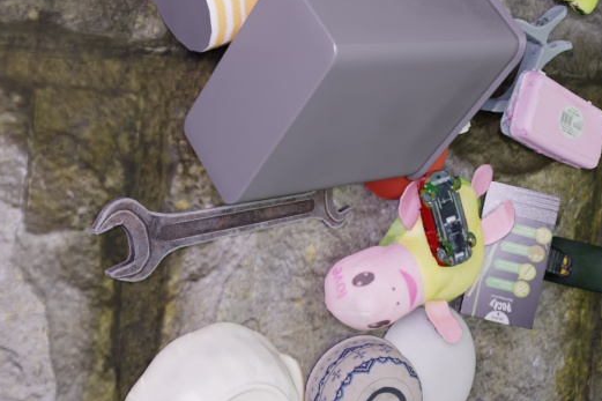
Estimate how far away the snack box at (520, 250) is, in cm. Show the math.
Edges: (526, 189), (494, 322)
True size ≈ 15.0 cm
Size in the image = √((526 − 494)² + (322 − 189)²) = 137 px
Focal length ≈ 1060 px
Depth = focal length × true size ÷ size in the image = 1060 × 15.0 ÷ 137 = 116.1 cm
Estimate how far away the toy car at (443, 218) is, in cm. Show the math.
Edges: (441, 170), (453, 266)
True size ≈ 9.0 cm
Size in the image = √((453 − 441)² + (266 − 170)²) = 97 px
Depth = focal length × true size ÷ size in the image = 1060 × 9.0 ÷ 97 = 98.4 cm
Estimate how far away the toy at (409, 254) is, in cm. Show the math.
Edges: (442, 171), (366, 332)
True size ≈ 17.8 cm
Size in the image = √((442 − 366)² + (332 − 171)²) = 178 px
Depth = focal length × true size ÷ size in the image = 1060 × 17.8 ÷ 178 = 106.0 cm
